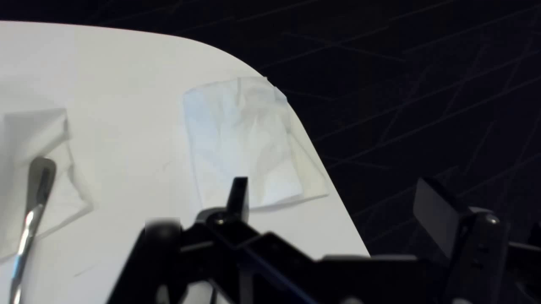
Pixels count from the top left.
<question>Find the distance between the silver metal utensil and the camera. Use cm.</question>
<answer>24.6 cm.</answer>
